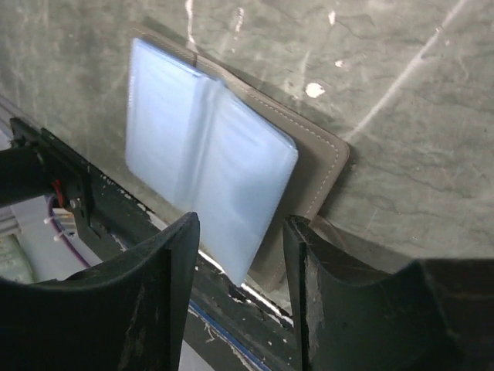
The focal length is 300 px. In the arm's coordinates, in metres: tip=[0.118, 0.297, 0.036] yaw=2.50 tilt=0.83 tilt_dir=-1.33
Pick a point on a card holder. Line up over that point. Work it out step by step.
Card holder: at (323, 152)
Going straight down, the gripper lands at: (255, 212)
Error right in the image ≈ 0.026 m
Error up in the image ≈ 0.033 m
Image right, in the arm's axes = (cos(yaw), sin(yaw)) = (cos(2.50), sin(2.50)) = (-0.801, 0.598)
Image up, in the arm's axes = (-sin(yaw), cos(yaw)) = (-0.598, -0.801)
Move = error right × image right + error up × image up = 0.026 × (-0.801, 0.598) + 0.033 × (-0.598, -0.801) = (-0.041, -0.011) m
Target = tip + move = (0.118, 0.297) + (-0.041, -0.011) = (0.077, 0.286) m
Distance to move = √((-0.041)² + (-0.011)²) = 0.042 m
Lined up before the move (within 0.02 m)? 0.042 ≥ 0.02, so no
